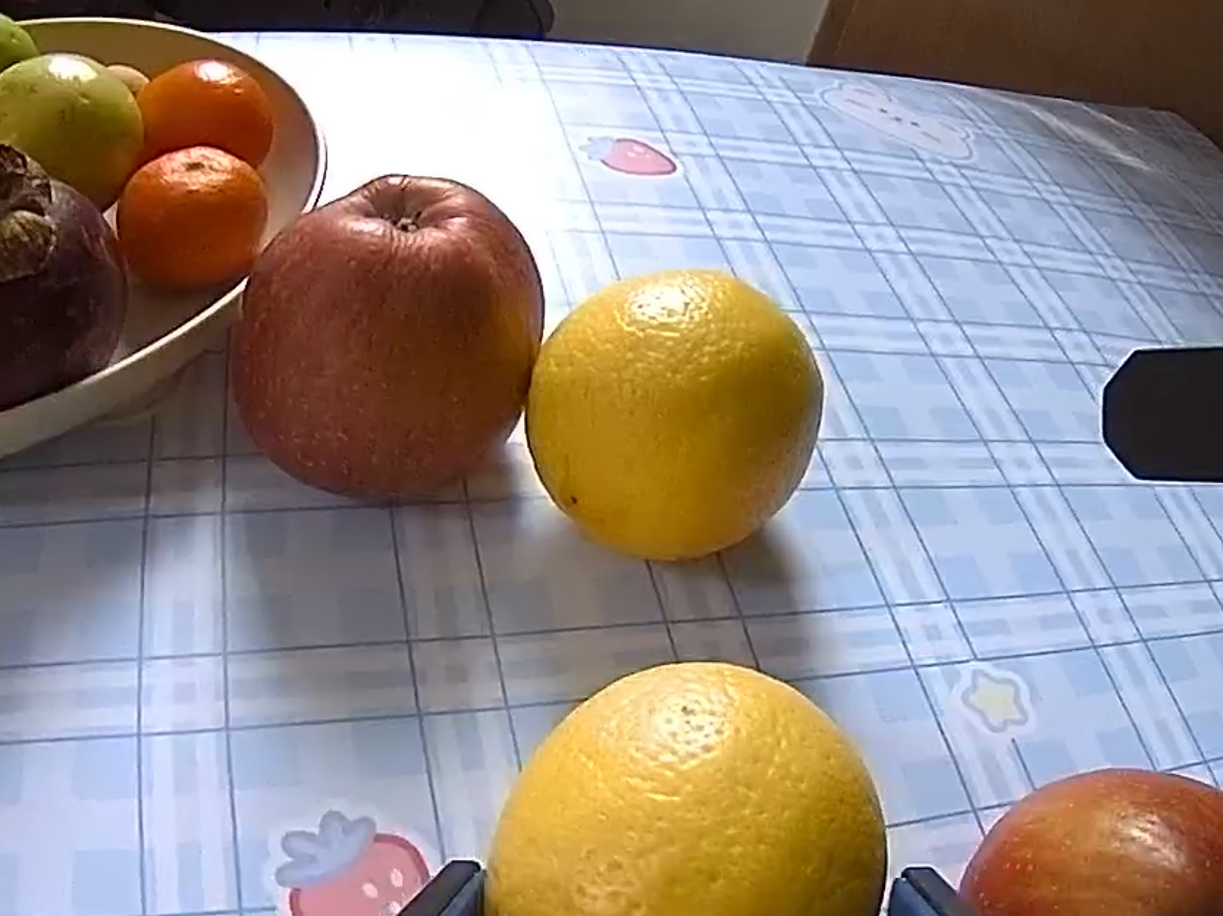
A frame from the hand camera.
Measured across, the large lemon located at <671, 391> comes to 53 millimetres.
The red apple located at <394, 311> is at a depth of 176 millimetres.
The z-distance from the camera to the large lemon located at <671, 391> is 184 millimetres.
